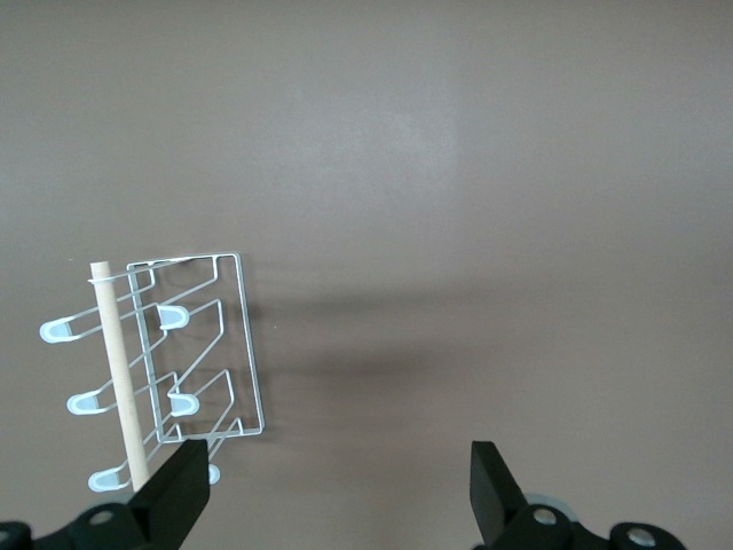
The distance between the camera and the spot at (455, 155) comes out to 506 millimeters.
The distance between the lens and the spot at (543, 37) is 485 millimeters.
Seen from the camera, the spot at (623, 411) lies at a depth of 555 millimeters.
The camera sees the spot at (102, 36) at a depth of 486 millimeters.
